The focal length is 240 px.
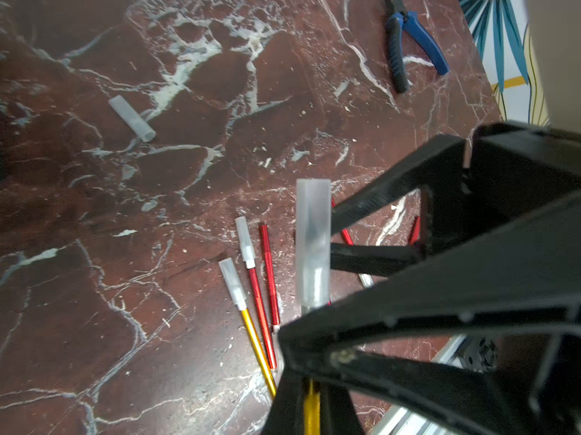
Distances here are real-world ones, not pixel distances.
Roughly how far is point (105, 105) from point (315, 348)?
10.32 inches

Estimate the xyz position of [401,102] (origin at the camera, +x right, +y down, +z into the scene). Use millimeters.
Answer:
(169, -164, 355)

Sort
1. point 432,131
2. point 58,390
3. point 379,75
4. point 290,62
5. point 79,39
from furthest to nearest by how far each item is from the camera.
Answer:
1. point 432,131
2. point 379,75
3. point 290,62
4. point 79,39
5. point 58,390

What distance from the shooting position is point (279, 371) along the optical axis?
0.803 ft

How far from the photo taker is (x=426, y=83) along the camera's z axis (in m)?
0.380

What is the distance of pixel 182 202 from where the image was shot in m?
0.236

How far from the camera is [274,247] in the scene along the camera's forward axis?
0.261 meters

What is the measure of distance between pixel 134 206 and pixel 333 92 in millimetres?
255

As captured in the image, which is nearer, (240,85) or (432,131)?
(240,85)

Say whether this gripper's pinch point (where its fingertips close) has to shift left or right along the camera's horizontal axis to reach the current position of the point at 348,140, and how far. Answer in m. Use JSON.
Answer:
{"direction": "right", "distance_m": 0.069}

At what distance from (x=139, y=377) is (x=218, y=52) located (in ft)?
0.973

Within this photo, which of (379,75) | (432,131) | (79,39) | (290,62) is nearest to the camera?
(79,39)

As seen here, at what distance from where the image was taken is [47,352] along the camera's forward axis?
0.634 feet

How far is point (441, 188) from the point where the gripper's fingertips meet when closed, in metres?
0.083

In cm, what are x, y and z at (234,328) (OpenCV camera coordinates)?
(-5.2, 9.9, 23.8)

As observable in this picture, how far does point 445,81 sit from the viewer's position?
15.72 inches

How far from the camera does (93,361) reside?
20.1 cm

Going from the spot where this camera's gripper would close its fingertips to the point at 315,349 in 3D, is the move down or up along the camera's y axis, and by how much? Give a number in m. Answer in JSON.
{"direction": "up", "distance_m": 0.017}

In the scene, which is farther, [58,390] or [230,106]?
[230,106]

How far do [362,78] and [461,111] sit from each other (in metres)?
0.214

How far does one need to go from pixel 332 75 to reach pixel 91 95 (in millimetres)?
256

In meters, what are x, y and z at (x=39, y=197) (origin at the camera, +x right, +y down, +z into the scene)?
(-0.191, -0.015, 0.203)

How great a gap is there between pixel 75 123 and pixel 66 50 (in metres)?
0.060

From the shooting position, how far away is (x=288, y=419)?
62 millimetres

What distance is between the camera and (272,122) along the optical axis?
278 millimetres

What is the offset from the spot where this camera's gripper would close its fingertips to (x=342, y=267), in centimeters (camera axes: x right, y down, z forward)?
(1.7, -2.8, 1.9)

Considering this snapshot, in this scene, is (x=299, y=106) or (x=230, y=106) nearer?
(x=230, y=106)
